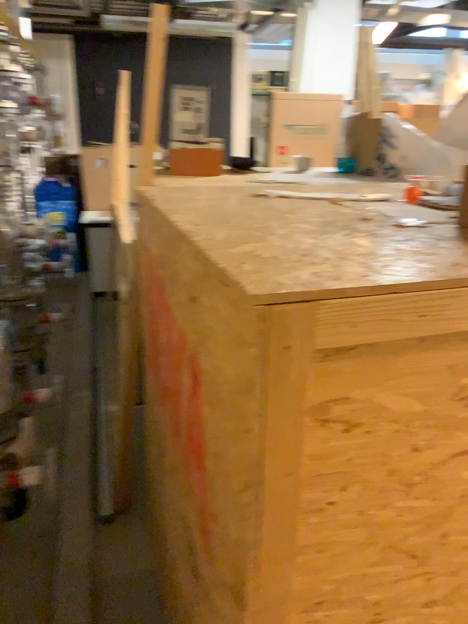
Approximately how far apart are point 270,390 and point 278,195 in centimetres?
85

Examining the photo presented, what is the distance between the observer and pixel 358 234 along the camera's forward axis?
95 centimetres

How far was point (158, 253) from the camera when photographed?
117 cm

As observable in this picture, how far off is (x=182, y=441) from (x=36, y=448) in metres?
1.36

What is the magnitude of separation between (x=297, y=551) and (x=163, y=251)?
0.64 meters

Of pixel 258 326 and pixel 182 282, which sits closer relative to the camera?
pixel 258 326

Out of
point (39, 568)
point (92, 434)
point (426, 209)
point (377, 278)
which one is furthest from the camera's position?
point (92, 434)

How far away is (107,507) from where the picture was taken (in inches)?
88.0

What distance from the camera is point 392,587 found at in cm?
88

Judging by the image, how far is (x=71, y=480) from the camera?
231 cm

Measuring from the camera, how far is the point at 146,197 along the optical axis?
4.40 ft

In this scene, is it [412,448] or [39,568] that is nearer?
[412,448]

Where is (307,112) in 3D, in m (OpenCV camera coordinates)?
(0.62, -1.62, 4.38)

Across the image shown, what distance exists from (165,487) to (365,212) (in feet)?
2.80

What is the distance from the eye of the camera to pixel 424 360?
73cm

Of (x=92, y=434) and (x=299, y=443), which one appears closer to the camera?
(x=299, y=443)

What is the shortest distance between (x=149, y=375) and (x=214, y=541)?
0.66 meters

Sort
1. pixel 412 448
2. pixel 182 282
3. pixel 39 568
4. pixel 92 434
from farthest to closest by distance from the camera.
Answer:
pixel 92 434
pixel 39 568
pixel 182 282
pixel 412 448

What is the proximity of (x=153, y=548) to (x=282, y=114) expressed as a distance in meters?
3.64

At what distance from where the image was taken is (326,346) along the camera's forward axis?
2.15 ft

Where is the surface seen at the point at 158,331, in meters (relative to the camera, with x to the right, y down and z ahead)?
(-0.18, 0.06, 1.26)

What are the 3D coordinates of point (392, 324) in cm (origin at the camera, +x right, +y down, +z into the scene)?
(21, 2, 67)

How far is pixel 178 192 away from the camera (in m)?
1.41
